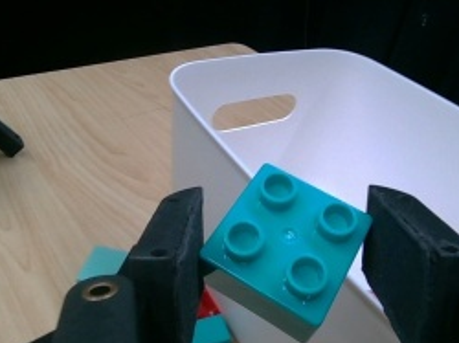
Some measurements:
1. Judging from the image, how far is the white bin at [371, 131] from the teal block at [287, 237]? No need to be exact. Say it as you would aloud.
Twenty-eight centimetres.
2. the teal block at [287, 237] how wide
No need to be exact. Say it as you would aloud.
Three centimetres.
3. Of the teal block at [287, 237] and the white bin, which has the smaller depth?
The teal block.
